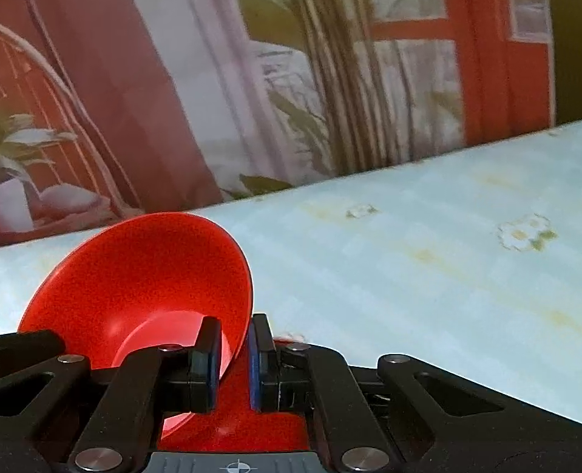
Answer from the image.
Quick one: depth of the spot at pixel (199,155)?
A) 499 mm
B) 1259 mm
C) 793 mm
A
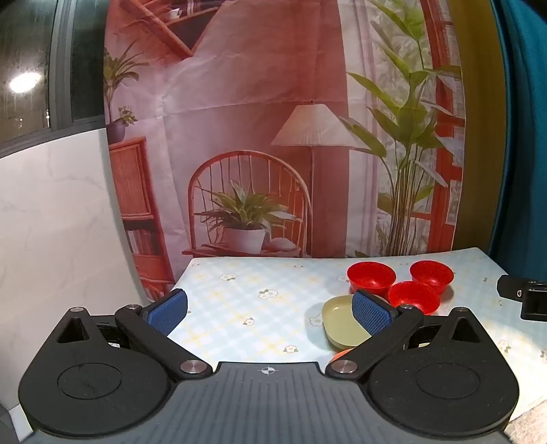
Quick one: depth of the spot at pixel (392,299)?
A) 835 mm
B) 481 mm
B
